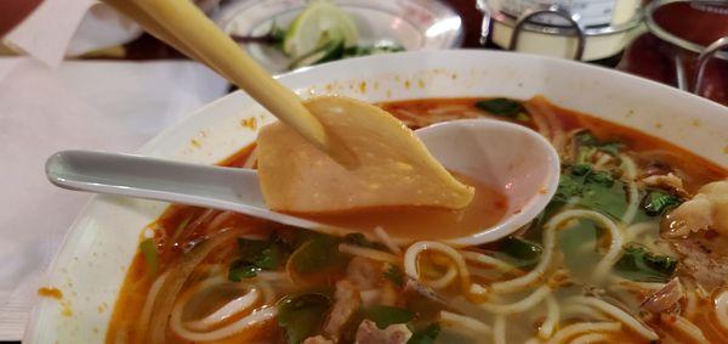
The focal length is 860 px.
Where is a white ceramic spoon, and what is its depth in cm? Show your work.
Pixel: (243, 192)
Edge pixels: (53, 181), (556, 170)
Apparent span = √((556 − 53)² + (181 − 170)²) = 503 px
Actual span ≈ 13.3 cm
Distance = focal length × actual span / apparent span = 860 × 13.3 / 503 = 22.7 cm
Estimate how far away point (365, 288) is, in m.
0.21
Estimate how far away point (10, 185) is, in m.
0.25
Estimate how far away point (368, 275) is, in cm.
21.2
